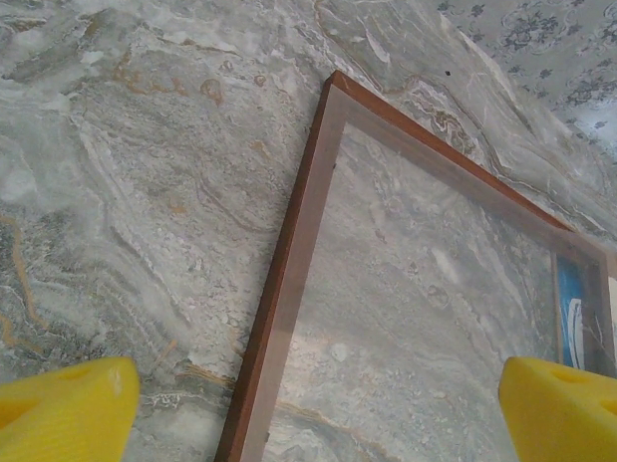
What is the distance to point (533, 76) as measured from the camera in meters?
0.437

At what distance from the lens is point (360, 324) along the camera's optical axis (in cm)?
23.7

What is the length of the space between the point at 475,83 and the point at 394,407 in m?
0.310

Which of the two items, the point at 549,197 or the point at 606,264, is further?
the point at 606,264

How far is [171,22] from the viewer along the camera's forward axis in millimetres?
223

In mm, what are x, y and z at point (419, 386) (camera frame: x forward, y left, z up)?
(249, -71, -100)

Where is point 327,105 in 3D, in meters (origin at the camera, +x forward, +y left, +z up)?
(0.267, -0.013, 0.086)

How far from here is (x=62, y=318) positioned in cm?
16.2

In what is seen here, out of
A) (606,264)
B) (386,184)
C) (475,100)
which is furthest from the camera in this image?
(606,264)

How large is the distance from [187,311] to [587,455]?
0.162m

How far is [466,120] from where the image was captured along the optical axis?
0.353 metres

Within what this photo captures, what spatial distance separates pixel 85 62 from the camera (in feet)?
0.632

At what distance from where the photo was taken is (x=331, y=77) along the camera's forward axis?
271 millimetres

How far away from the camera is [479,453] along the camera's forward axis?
261 millimetres

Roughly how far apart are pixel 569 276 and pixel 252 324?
33.4 cm

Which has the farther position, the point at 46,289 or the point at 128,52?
the point at 128,52

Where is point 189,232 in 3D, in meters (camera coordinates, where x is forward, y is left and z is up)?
(0.198, 0.060, -0.001)

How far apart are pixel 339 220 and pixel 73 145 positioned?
0.149m

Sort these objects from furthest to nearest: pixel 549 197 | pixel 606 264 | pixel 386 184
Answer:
pixel 606 264
pixel 549 197
pixel 386 184

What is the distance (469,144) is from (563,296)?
170 millimetres

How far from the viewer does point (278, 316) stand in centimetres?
21.1

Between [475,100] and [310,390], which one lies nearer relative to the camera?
[310,390]

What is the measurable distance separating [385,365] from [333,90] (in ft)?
0.607
